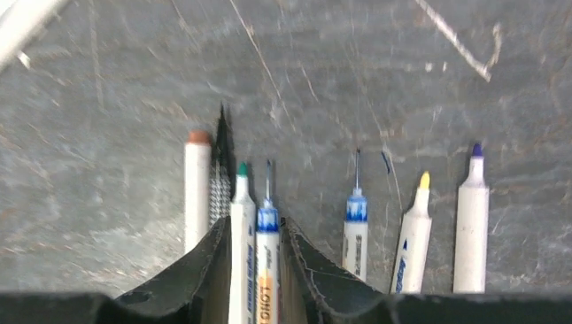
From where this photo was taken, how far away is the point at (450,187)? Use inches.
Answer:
7.3 inches.
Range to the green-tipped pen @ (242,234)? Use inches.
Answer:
7.2 inches.
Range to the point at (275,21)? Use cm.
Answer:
19.6 centimetres.
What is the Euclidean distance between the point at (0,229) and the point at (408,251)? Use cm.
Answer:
21.7 centimetres.
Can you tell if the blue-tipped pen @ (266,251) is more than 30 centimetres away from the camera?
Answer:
No.
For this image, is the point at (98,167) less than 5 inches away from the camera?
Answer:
No.
